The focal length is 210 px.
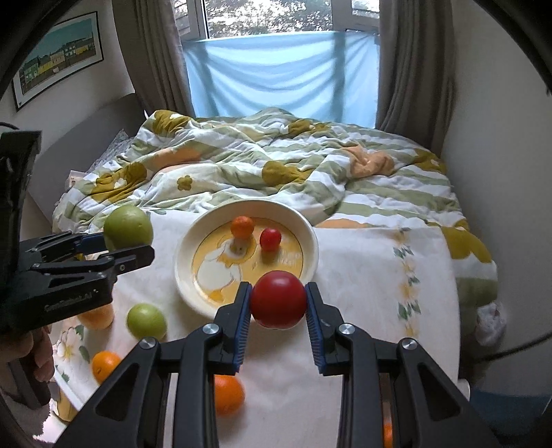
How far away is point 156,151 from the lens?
901 millimetres

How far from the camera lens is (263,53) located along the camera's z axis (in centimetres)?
98.5

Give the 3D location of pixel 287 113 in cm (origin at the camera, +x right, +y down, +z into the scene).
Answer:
(7.0, -72.9, 111.7)

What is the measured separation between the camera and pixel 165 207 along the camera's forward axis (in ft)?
2.301

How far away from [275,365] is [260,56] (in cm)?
153.1

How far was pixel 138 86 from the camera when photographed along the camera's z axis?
102.9 centimetres

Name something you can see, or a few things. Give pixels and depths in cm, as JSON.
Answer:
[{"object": "red fruit", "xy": [278, 299], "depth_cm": 9.9}, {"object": "bowl", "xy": [311, 238], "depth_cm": 28.2}, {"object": "rumpled bed", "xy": [276, 165], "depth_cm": 70.1}]

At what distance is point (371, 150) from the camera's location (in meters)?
0.822

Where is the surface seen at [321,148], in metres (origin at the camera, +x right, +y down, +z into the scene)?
(0.196, -0.378, 0.847)

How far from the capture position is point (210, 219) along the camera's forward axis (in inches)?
12.93

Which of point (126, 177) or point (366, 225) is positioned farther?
point (126, 177)

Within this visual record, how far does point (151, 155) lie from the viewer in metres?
0.816

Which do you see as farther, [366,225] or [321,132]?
[321,132]

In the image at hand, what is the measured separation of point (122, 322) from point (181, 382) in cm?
30.2

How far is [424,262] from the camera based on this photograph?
27.0 cm

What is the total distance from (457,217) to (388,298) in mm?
547

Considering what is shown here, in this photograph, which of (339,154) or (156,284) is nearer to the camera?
(156,284)

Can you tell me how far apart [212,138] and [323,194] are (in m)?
0.571
